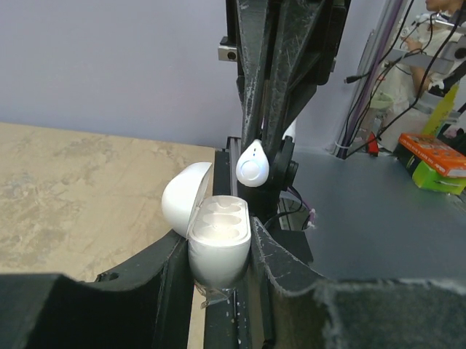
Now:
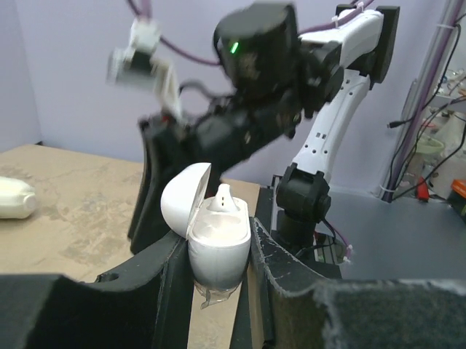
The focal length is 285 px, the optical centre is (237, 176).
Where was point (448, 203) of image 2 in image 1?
[394, 156]
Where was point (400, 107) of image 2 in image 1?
[356, 61]
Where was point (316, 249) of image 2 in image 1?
[280, 217]
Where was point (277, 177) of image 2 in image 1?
[232, 138]
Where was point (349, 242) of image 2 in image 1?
[311, 205]
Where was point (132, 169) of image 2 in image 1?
[64, 139]
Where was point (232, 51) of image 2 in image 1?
moved
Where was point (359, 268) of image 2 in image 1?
[322, 232]
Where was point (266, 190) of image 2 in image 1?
[221, 153]
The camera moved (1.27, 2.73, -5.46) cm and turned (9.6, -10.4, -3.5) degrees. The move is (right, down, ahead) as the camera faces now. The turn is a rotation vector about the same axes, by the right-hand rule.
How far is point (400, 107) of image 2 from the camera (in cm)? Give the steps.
In image 1: (356, 61)
Lens distortion: small
Corrected for the turn = (356, 61) rotated by (-9.6, 10.4, 3.5) degrees = (420, 114)
Shift in x = 420 - 400 = 20 px
Pixels from centre = 420 - 237 = 183 px
Depth = (focal length × move right - pixels from centre × move ahead) / shift = (285 × 1.27 - 183 × (-5.46)) / 20 = (361.95 - (-999.18)) / 20 = 1361.13 / 20 = 68.1 cm
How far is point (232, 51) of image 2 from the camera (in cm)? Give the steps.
In image 1: it moved, so can't triangulate
Depth ≈ 20.3 cm
